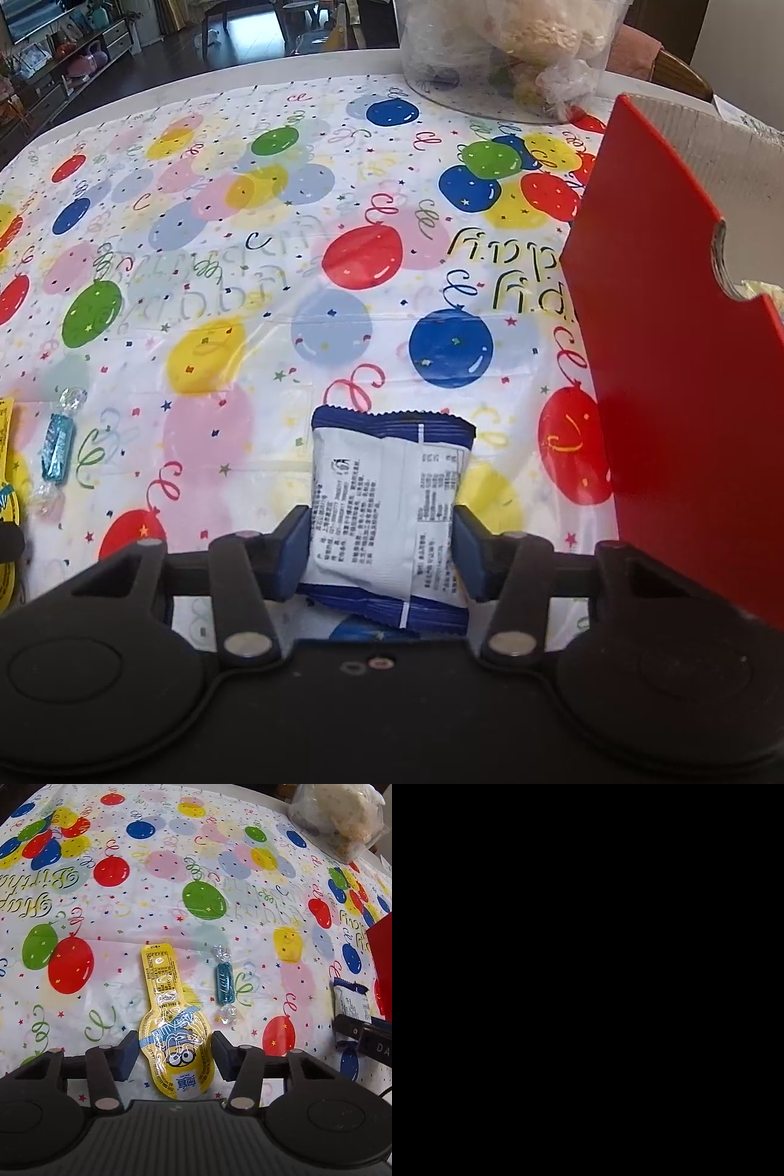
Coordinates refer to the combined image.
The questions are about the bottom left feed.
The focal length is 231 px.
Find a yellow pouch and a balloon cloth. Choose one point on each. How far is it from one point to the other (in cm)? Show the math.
Yellow pouch: at (175, 1047), depth ~ 15.4 cm
Balloon cloth: at (128, 923), depth ~ 20.1 cm
Difference across the image ~ 10.5 cm
Depth difference = 20.1 - 15.4 = 4.7 cm
Straight-line distance = sqrt(difference across the image**2 + depth difference**2) = sqrt(10.5**2 + 4.7**2) = 11.5 cm
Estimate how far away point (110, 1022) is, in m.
0.17
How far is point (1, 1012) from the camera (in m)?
0.15
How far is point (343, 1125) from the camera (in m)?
0.04
